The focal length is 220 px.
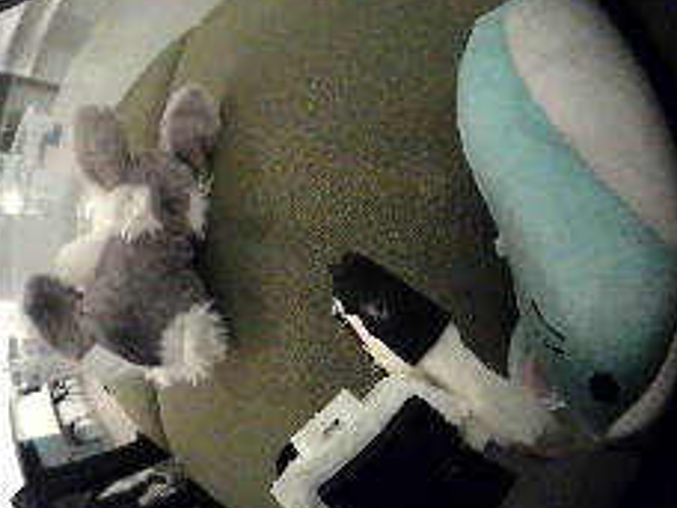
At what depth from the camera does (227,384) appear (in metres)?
0.125

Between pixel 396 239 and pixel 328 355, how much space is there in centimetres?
6.1

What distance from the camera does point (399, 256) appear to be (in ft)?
0.307

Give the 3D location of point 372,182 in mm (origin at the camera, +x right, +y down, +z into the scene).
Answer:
(16, -31, 99)

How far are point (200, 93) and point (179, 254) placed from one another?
0.116 meters

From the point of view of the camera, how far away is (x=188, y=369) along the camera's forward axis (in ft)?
0.293

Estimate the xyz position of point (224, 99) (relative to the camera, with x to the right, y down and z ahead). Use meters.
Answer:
(-0.081, -0.123, 0.139)

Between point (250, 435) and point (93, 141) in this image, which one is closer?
point (93, 141)

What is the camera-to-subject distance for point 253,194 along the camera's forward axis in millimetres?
118

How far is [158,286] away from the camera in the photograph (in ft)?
0.292

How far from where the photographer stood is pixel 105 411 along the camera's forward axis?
1.517m

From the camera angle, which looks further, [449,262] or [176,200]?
[176,200]

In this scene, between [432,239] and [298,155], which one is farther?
[298,155]

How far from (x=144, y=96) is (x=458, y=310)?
478 millimetres

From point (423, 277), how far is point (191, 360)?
0.376 ft

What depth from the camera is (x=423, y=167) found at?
3.66 inches

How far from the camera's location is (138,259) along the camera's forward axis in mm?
84

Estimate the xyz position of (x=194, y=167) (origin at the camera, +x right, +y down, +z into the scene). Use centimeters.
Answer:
(-9.0, -5.8, 12.1)

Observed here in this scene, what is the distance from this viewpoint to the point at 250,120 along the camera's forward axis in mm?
124

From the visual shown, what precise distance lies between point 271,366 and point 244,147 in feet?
0.435

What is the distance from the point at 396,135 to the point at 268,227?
0.077 metres
